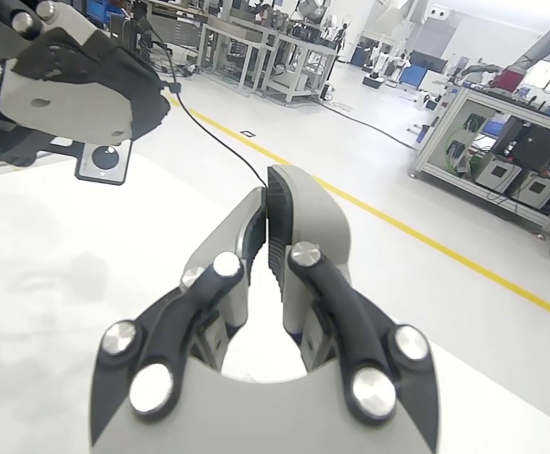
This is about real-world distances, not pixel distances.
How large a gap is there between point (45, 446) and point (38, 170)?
37.5cm

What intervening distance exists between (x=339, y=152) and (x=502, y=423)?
275.0 cm

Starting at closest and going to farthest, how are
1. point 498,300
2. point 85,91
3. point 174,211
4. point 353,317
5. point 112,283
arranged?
point 353,317 < point 85,91 < point 112,283 < point 174,211 < point 498,300

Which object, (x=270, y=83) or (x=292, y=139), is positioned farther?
(x=270, y=83)

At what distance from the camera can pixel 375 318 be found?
7.9 centimetres

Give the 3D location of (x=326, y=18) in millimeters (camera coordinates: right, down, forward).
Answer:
(701, -2814, 3552)

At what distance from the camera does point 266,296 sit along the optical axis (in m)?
0.395

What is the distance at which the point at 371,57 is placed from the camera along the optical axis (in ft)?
18.248

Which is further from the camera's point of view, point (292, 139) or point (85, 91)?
point (292, 139)

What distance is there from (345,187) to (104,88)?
7.628ft

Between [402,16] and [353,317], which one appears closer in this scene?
[353,317]

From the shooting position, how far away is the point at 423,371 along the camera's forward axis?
70 mm

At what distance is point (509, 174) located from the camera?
8.582ft

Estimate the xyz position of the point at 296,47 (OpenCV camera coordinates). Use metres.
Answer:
(0.293, -2.424, 3.591)

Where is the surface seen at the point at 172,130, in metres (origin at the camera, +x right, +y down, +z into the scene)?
(-0.828, -0.778, 2.211)

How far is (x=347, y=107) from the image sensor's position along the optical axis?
441.5cm

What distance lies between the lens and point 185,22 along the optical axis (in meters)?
3.418

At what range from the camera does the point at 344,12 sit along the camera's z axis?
4.906m

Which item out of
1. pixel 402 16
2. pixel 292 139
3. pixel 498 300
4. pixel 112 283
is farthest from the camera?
pixel 402 16

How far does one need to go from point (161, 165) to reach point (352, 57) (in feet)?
17.810

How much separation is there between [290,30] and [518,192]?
10.178 ft

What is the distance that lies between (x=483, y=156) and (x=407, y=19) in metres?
4.049

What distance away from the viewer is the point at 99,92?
101mm
